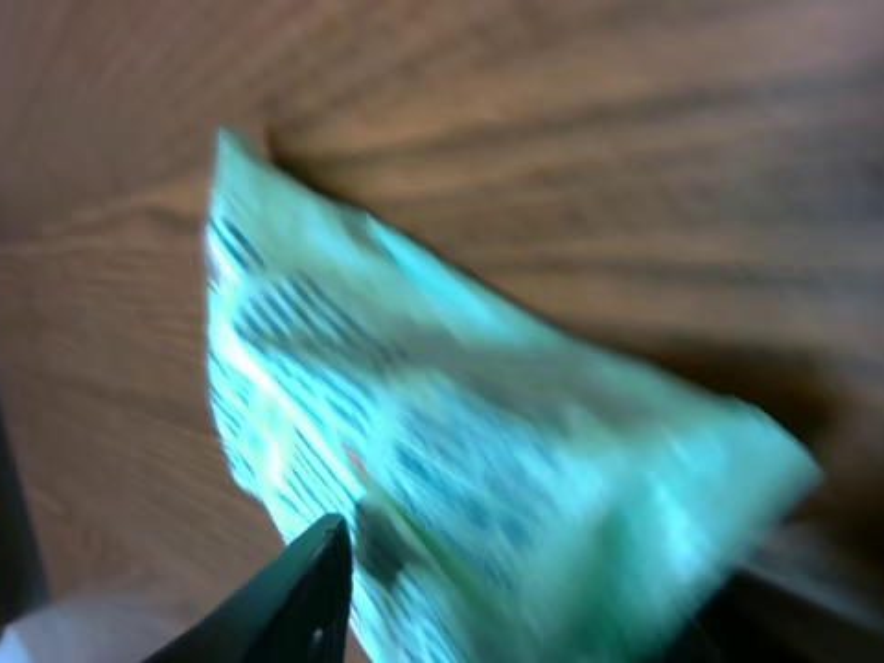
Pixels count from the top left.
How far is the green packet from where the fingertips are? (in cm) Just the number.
2.4

